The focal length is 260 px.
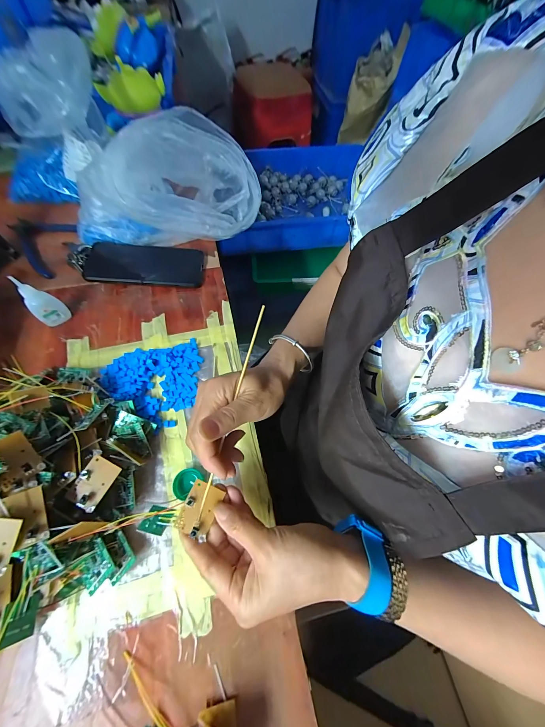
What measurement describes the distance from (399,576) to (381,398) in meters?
0.14

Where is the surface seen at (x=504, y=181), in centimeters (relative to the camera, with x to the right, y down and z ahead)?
(12.4, -9.8, 14.0)

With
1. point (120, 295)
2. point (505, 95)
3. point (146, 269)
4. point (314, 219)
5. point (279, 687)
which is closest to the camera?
point (505, 95)

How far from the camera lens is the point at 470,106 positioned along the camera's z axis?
165 mm

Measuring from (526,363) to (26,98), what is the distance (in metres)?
0.69

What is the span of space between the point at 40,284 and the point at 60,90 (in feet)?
0.94

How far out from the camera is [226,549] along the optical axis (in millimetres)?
231

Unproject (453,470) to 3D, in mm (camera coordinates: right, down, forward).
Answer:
(119, 70, 171)

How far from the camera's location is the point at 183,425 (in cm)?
33.1

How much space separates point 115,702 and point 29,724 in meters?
0.07

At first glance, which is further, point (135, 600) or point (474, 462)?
point (135, 600)

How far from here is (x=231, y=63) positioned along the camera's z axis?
5.938ft

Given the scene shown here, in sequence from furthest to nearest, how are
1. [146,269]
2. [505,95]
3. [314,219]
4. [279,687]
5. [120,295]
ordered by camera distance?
1. [314,219]
2. [146,269]
3. [120,295]
4. [279,687]
5. [505,95]

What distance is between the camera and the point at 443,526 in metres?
0.15

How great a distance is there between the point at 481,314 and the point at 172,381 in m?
0.33

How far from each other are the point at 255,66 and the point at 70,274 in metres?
2.53

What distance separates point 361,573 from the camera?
0.20 metres

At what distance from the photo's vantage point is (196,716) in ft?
0.74

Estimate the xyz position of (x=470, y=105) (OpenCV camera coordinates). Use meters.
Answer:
(0.125, -0.163, 0.165)

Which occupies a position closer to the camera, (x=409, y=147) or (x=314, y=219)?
(x=409, y=147)

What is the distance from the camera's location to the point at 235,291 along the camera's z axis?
972 mm

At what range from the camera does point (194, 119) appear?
1.318 ft

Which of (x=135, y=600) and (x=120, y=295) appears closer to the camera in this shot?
(x=135, y=600)
